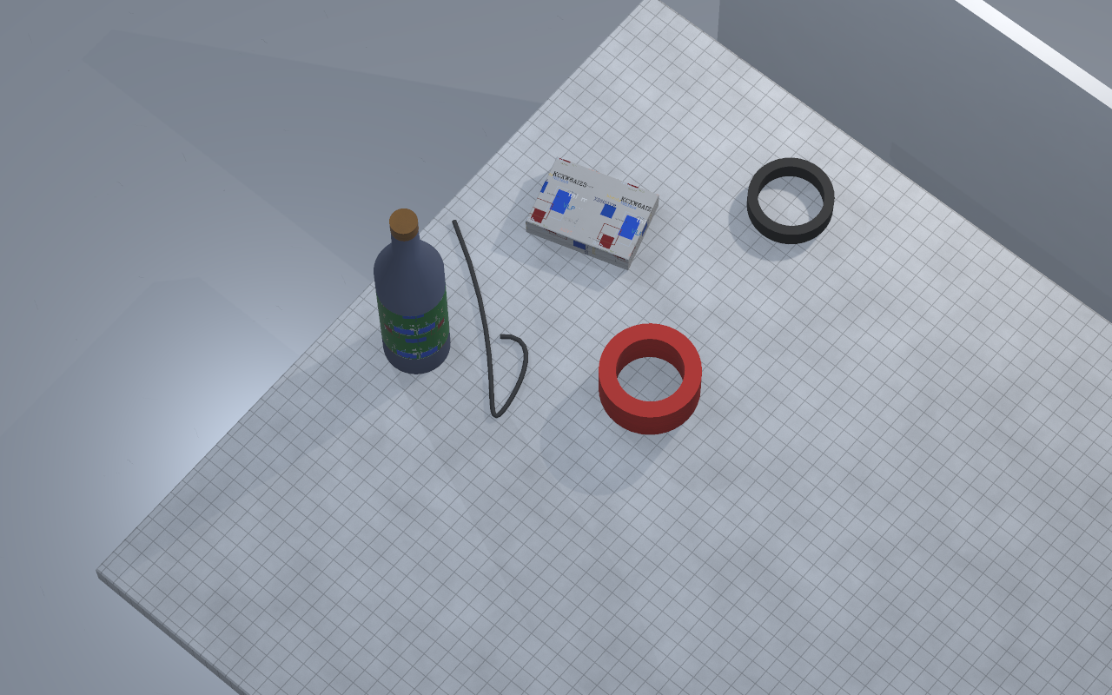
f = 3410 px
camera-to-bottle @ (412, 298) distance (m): 3.64
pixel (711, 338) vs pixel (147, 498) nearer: pixel (711, 338)
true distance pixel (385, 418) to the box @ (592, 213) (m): 0.33
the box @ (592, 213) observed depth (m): 3.86
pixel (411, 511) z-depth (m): 3.74
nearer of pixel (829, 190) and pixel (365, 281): pixel (829, 190)
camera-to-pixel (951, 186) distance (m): 4.22
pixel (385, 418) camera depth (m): 3.79
